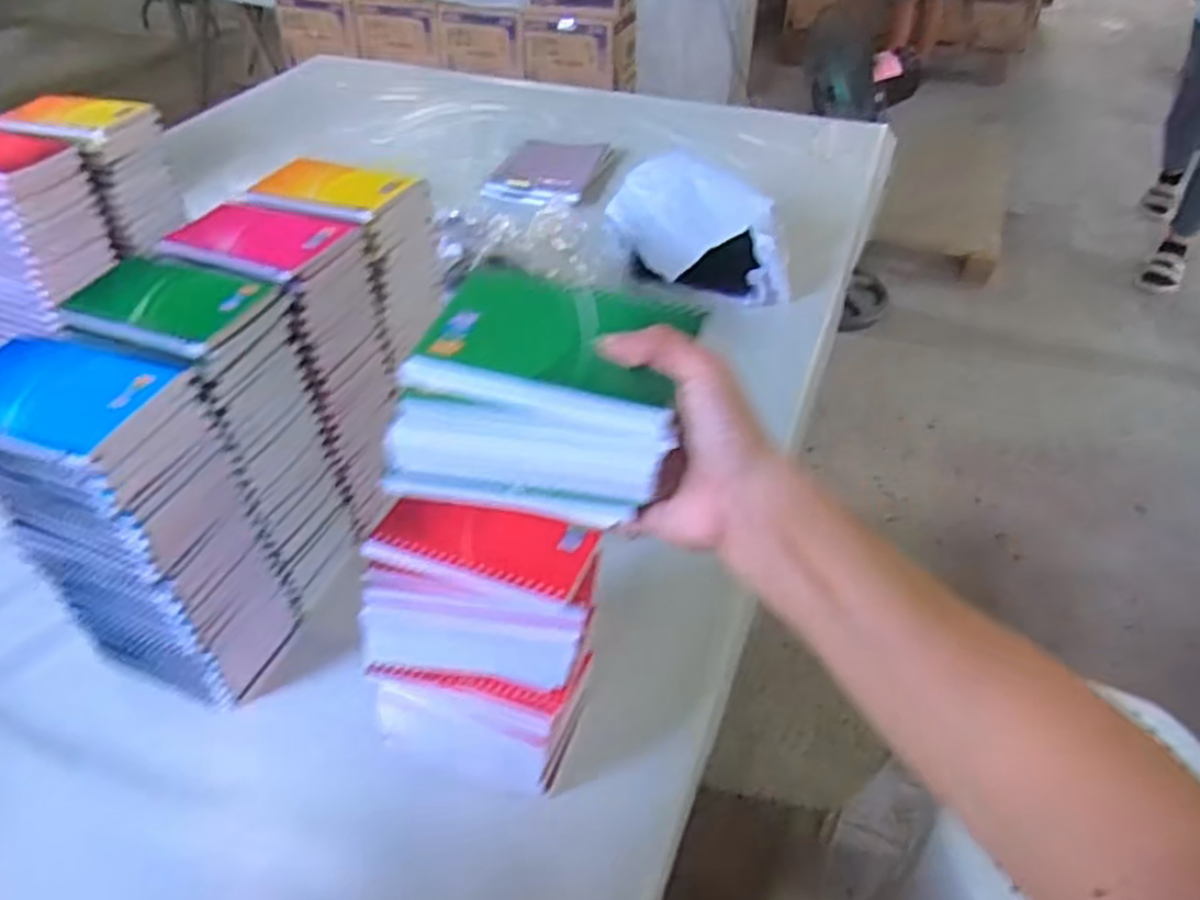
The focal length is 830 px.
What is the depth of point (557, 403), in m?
0.388
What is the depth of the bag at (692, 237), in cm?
108.7
